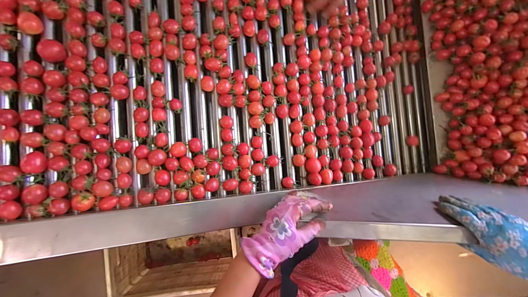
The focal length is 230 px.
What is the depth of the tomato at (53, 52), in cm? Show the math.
Edges: (36, 50), (66, 50)
True span ~ 5.1 cm
Span in pixels = 66 - 36 = 30 px
Depth = focal length * true span / span in pixels = 230 * 5.1 / 30 = 39.1 cm
